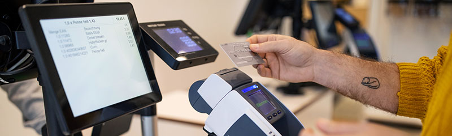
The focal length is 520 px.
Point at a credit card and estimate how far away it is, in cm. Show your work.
Position in the image: (241, 54)
Endpoints: (220, 45), (263, 63)
Size in pixels = sqrt((263 - 220)^2 + (63 - 45)^2) = 47 px
Actual size: about 8.4 cm
Depth = focal length * actual size / size in pixels = 520 * 8.4 / 47 = 92.9 cm
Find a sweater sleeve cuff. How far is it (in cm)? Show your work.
Position in the image: (413, 90)
Endpoints: (413, 63), (413, 117)
Size in pixels = 117 - 63 = 54 px
Actual size: about 11.1 cm
Depth = focal length * actual size / size in pixels = 520 * 11.1 / 54 = 106.9 cm
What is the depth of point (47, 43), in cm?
73.6
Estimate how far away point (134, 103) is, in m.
0.839
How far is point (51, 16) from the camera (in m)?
0.751
